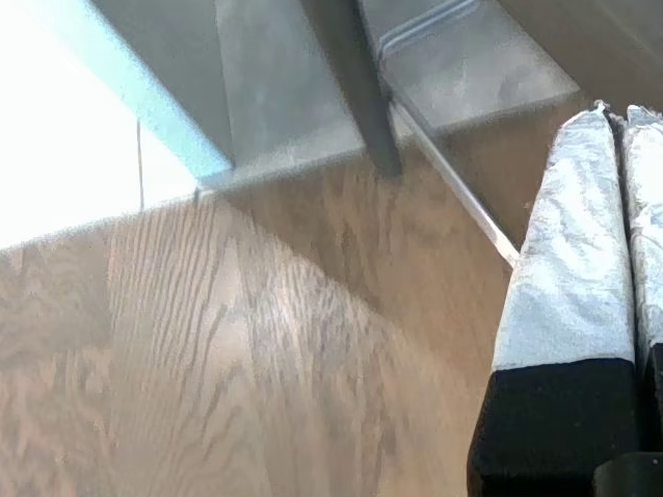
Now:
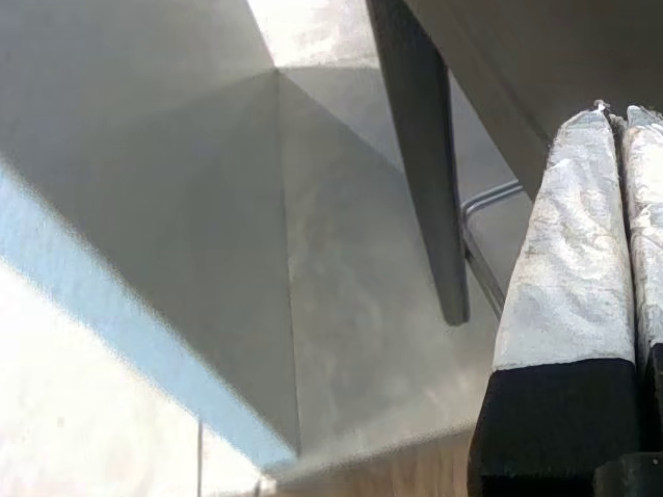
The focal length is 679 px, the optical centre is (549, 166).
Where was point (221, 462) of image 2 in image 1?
[162, 175]
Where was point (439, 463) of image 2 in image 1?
[365, 172]
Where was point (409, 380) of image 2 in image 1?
[337, 106]
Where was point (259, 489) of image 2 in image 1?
[197, 198]
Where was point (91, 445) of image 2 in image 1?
[37, 165]
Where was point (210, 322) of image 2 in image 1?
out of view
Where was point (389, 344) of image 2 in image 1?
[316, 77]
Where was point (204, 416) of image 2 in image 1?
[126, 96]
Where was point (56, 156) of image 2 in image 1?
out of view
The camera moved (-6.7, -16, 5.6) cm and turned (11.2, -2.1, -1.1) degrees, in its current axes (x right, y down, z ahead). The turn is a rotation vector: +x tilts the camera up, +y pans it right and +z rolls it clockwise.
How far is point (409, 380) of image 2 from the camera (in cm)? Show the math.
Match in image 1: (337, 106)
Lens distortion: small
Without the rotation = (337, 106) rotated by (-11.2, 2.1, 1.1) degrees = (364, 235)
Disparity in y = 235 - 380 = -145 px
Pixels from centre = 235 - 166 = 69 px
Depth = (focal length * move down - pixels from centre * move ahead) / disparity = (679 * (-16) - 69 * 5.6) / (-145) = (-10864 - 386.4) / (-145) = -11250.4 / (-145) = 77.6 cm
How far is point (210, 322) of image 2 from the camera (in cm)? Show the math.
Match in image 1: out of view, so can't triangulate
Estimated depth: about 53.6 cm
